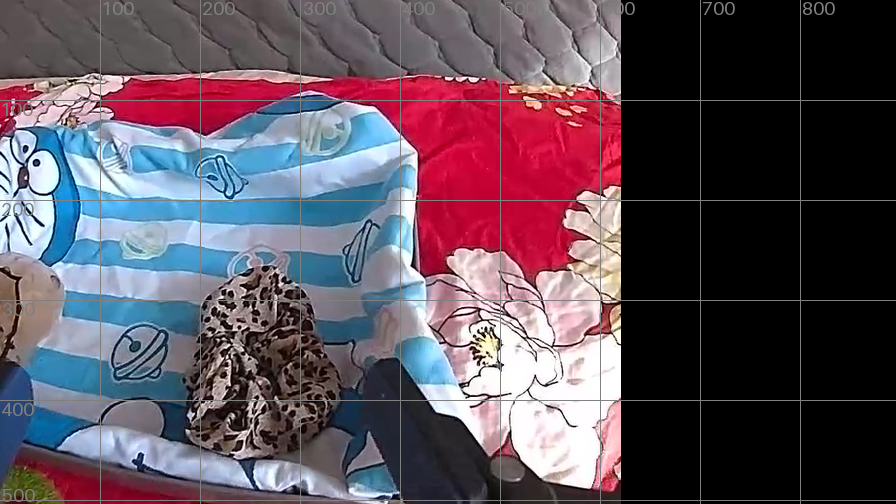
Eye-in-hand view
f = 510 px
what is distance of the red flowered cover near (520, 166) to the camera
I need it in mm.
360 millimeters

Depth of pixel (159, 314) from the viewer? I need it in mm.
284 millimeters

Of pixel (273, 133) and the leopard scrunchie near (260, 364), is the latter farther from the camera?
no

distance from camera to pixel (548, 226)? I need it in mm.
322 millimeters

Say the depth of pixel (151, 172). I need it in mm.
348 millimeters

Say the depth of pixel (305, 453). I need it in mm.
219 millimeters

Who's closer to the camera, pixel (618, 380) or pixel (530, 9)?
pixel (618, 380)

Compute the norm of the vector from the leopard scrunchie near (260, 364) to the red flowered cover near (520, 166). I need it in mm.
247 millimeters

